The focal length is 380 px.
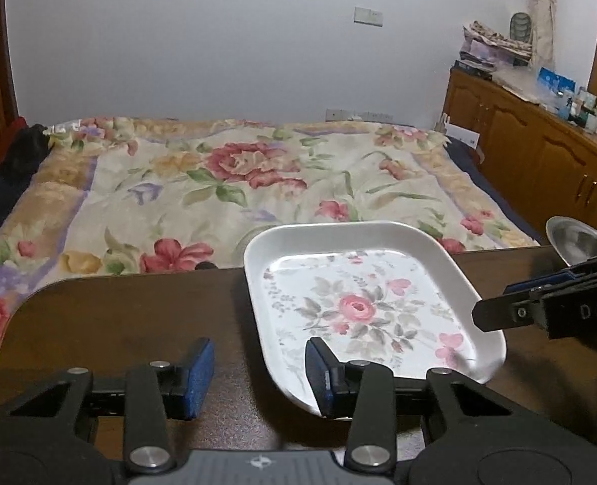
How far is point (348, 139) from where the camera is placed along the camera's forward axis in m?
1.20

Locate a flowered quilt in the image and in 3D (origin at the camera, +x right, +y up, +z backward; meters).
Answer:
(239,178), at (-0.143, 0.158, -0.908)

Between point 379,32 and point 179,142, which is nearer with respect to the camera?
point 179,142

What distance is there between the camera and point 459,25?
1.78m

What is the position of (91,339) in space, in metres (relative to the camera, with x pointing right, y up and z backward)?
(-0.118, -0.055, -0.186)

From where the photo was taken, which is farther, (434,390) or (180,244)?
(180,244)

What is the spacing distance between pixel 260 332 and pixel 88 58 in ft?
6.23

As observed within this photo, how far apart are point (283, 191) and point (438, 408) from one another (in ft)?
2.70

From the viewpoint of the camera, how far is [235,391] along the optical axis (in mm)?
177

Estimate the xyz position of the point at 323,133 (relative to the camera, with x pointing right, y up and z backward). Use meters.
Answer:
(0.088, 0.363, -1.215)

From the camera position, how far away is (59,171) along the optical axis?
0.78 meters

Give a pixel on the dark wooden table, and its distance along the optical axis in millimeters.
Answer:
[128, 314], 206 millimeters

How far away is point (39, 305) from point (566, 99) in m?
1.90

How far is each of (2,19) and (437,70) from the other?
2.10m

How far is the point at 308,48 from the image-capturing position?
1.75 meters

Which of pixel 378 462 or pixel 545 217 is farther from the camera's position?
pixel 545 217

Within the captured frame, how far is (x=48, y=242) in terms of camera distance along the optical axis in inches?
23.28

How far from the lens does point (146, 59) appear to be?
1.57 metres

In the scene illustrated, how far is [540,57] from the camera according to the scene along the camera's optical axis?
5.013ft
